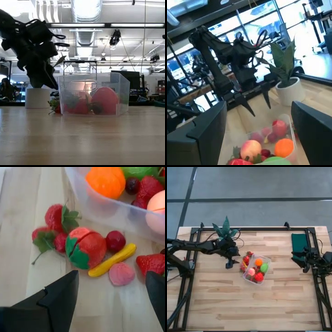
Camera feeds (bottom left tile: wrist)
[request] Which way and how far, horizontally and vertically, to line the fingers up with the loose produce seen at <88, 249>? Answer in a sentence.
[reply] To center the loose produce seen at <88, 249> on the tool axis, the gripper moves 0.8 in left and 0.2 in up.
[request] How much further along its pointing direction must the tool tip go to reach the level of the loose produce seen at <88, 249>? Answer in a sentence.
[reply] Along the tool axis, the loose produce seen at <88, 249> sits beyond the tool tip by 1.7 in.
